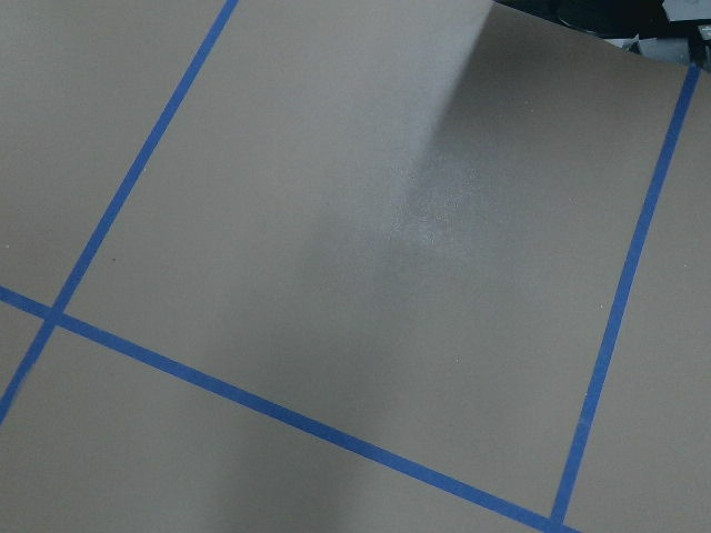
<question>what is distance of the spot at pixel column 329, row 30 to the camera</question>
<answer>It's roughly 454 mm from the lens.</answer>
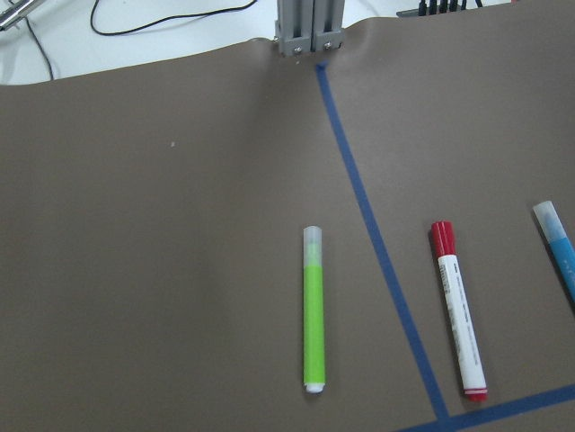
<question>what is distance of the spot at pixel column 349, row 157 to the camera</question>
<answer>It's roughly 399 mm from the lens.</answer>
